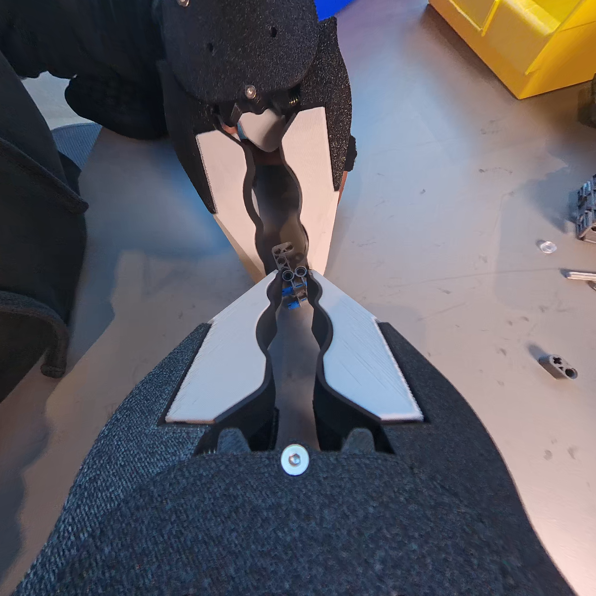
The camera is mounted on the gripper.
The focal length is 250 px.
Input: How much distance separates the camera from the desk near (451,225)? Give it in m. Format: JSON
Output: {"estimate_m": 0.186}
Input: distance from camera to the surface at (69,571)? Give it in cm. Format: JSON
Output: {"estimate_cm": 3.8}
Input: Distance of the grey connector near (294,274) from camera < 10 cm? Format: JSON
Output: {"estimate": false}
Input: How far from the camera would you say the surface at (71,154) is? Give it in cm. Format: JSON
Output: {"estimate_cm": 25.9}
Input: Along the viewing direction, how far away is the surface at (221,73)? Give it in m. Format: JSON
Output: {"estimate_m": 0.120}
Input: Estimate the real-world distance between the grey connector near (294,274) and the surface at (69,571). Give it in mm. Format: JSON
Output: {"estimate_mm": 129}
